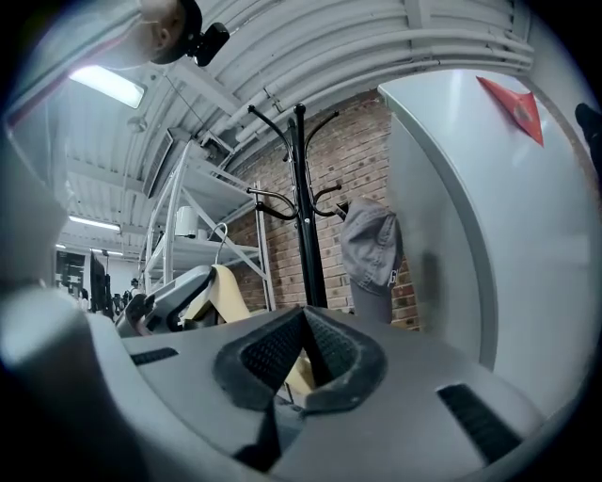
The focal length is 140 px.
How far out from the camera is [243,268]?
1185 millimetres

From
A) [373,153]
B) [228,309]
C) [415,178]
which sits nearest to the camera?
[228,309]

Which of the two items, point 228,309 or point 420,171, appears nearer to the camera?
point 228,309

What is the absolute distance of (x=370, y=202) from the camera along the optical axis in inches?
10.19

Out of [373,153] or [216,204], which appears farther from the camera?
[216,204]

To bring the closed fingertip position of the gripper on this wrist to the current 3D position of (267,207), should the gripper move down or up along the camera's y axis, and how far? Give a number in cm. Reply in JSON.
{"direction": "up", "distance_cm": 12.0}

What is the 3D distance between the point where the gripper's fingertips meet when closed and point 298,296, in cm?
85.3

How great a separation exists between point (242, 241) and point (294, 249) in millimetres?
572

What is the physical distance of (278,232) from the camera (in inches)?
41.16

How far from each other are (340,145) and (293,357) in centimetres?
114.4

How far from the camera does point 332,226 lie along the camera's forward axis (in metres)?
0.853

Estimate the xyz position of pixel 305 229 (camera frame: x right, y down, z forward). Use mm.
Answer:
(8, -23, 360)

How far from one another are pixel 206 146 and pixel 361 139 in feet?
4.878

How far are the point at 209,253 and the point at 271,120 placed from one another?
118.7 centimetres

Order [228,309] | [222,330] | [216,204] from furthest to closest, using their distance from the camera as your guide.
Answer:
[216,204] > [228,309] > [222,330]

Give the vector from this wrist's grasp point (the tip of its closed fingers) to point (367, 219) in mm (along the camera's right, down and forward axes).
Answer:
(124, -86, 135)

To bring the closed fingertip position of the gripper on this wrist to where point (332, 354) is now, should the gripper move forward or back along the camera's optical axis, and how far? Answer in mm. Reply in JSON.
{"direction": "back", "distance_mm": 35}

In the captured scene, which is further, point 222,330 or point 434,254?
point 434,254

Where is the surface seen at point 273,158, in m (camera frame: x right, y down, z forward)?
(-0.267, -0.739, 1.210)

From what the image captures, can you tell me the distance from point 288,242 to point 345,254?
2.476 ft

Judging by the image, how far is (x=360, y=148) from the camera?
0.824m

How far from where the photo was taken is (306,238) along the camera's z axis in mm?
361

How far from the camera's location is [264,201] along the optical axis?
116.9 centimetres

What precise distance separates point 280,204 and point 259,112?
2.455ft

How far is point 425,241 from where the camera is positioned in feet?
1.002

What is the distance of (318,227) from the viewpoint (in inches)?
35.30

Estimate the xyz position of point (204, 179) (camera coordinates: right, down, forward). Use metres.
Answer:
(-0.619, -0.375, 0.767)
